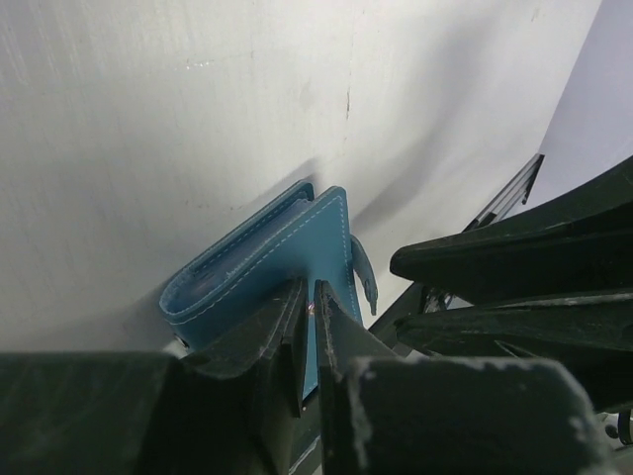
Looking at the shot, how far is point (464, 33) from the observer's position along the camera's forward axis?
8.31 inches

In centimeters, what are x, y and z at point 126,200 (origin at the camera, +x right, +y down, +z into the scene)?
(-5.1, -1.1, 10.0)

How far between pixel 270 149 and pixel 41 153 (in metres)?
0.069

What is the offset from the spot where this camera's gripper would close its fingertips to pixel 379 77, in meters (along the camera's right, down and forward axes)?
(0.030, -0.087, 0.016)

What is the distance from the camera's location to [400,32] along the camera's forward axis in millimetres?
163

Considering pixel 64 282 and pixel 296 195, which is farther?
pixel 296 195

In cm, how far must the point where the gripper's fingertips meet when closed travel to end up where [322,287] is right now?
2.3

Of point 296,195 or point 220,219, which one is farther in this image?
point 296,195

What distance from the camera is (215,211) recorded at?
0.127m

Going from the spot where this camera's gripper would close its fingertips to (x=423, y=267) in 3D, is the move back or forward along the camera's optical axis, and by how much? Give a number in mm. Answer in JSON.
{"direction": "forward", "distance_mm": 33}

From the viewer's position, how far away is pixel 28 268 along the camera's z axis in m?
0.089

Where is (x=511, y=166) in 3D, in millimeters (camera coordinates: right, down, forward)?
(237, -93, 478)

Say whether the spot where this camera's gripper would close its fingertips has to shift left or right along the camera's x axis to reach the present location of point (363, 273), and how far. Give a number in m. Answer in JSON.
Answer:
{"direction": "right", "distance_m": 0.025}

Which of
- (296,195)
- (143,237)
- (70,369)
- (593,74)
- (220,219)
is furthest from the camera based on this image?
(593,74)

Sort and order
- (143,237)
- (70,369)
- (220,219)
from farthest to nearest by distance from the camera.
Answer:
(220,219) → (143,237) → (70,369)

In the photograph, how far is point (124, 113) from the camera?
90 mm

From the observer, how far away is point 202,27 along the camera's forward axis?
96mm

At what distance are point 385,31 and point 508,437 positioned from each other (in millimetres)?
160

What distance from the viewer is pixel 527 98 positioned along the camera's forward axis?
386 mm

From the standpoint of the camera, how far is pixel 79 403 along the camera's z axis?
3.2 cm

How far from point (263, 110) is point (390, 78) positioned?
0.077 m

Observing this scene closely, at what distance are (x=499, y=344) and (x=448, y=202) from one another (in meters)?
0.196

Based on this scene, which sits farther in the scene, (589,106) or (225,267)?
(589,106)

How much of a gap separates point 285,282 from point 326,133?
0.202ft

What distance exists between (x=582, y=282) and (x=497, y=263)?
0.132 feet

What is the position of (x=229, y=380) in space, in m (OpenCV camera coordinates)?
(-0.010, 0.015, 0.043)

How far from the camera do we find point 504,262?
17.7 cm
